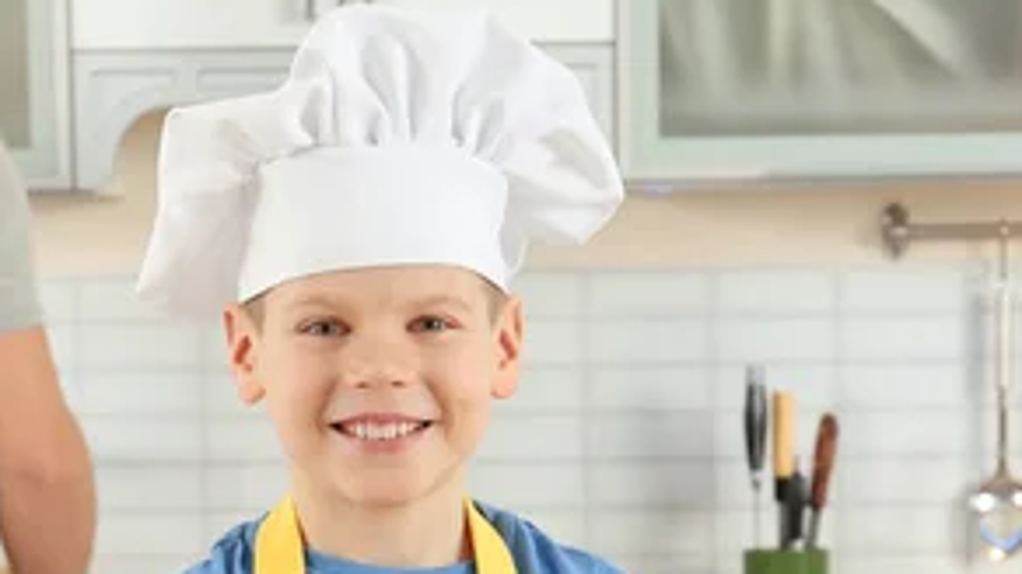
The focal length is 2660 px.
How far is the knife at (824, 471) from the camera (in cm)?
292.6
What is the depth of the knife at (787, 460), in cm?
293.4
